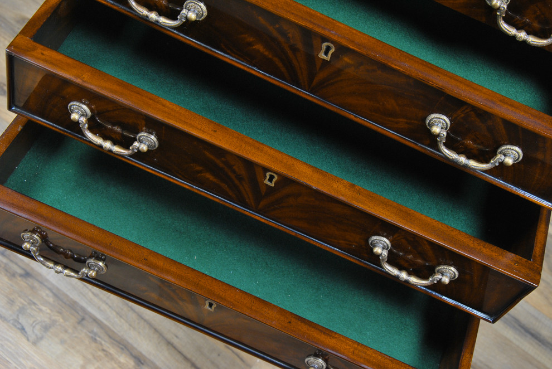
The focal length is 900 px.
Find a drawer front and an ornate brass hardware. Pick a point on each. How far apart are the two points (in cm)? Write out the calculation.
Drawer front: pixel (282, 193), depth ≈ 106.8 cm
Ornate brass hardware: pixel (461, 159), depth ≈ 103.9 cm
Gap across the image ≈ 21.1 cm
Depth gap = 106.8 - 103.9 = 2.9 cm
Straight-line distance = √(gap across the image² + depth gap²) = √(21.1² + 2.9²) = 21.3 cm
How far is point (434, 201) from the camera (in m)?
1.20
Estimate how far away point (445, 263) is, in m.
1.06
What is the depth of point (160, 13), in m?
1.08
